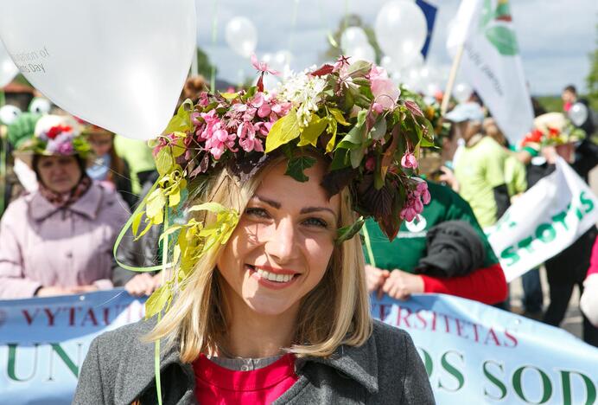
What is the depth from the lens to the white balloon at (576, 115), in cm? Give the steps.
Edge pixels: (578, 102), (578, 126)
Physical size across the line of sight ≈ 27.4 cm
Size in pixels = 126 - 102 = 24 px
Focal length ≈ 770 px
Distance from the camera = focal length * physical size / size in pixels = 770 * 27.4 / 24 = 879.1 cm
